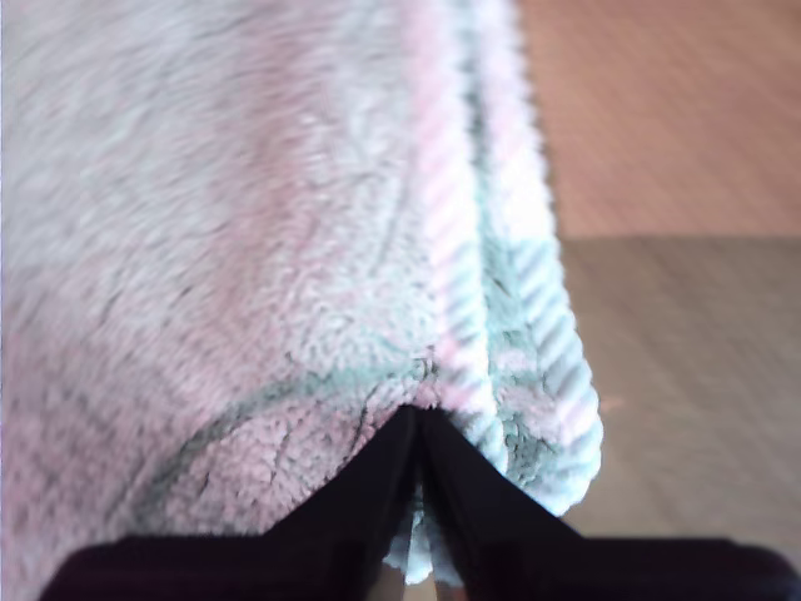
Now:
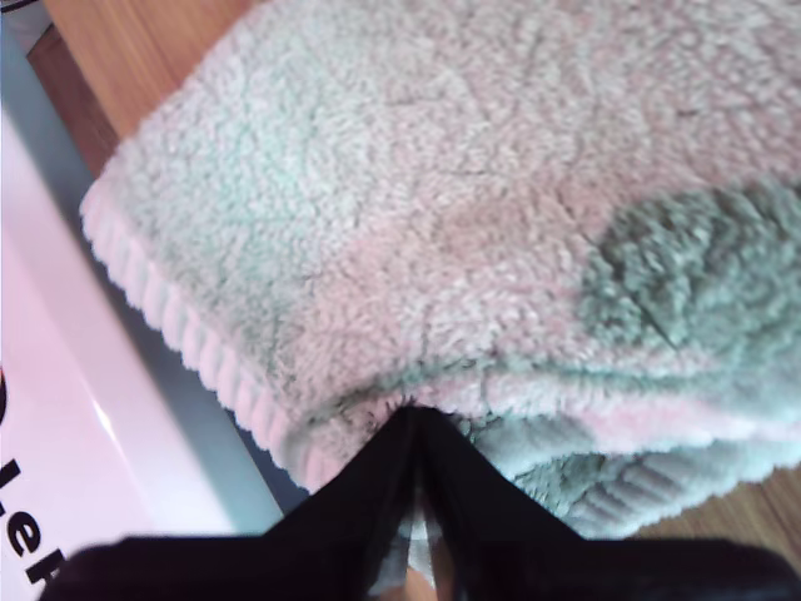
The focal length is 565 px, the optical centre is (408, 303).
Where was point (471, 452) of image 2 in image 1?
on the gripper
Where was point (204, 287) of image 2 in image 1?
out of view
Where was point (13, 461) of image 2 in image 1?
out of view
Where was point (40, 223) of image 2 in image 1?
out of view
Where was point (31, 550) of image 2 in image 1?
out of view
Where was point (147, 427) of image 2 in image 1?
out of view
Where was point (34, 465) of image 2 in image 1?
out of view
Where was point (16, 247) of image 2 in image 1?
out of view
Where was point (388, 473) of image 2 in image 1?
on the gripper
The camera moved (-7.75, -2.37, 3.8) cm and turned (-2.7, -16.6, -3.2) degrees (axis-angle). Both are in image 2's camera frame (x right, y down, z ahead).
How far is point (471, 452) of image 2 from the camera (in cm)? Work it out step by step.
Match in image 1: it moves with the camera, so can't triangulate
Depth by eye ≈ 10.4 cm
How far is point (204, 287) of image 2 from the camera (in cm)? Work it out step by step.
Match in image 1: out of view, so can't triangulate
Depth by eye ≈ 13.7 cm
